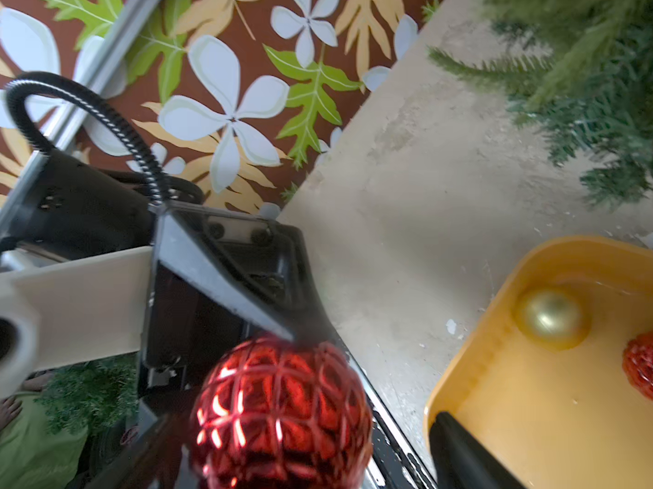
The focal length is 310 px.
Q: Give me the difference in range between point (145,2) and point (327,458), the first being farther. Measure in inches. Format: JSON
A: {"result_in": 15.1}
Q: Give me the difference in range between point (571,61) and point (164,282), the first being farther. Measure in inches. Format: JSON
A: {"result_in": 1.3}
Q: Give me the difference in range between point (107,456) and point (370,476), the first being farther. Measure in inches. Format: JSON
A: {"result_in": 22.0}
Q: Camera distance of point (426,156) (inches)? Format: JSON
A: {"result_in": 20.9}
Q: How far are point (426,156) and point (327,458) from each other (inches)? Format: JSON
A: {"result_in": 20.4}
